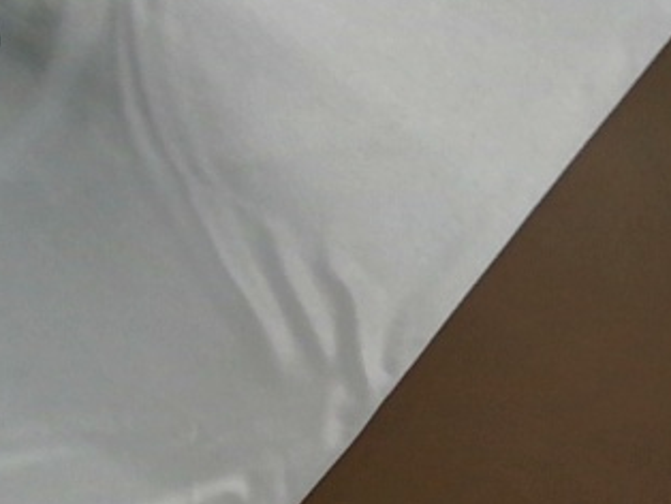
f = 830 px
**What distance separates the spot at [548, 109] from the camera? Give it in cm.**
53.7

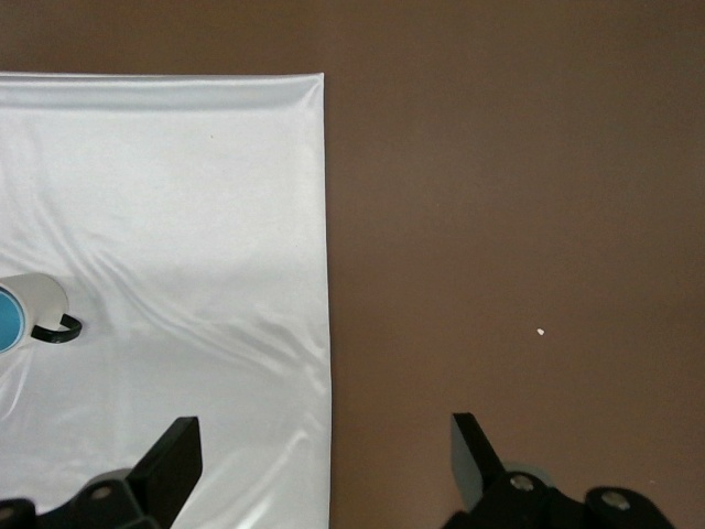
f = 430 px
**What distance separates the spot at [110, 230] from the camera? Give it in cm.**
57.2

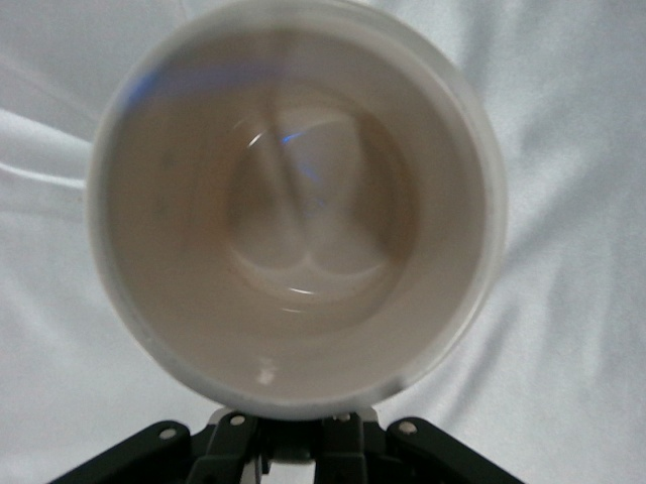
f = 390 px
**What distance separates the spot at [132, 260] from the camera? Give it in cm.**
15.8

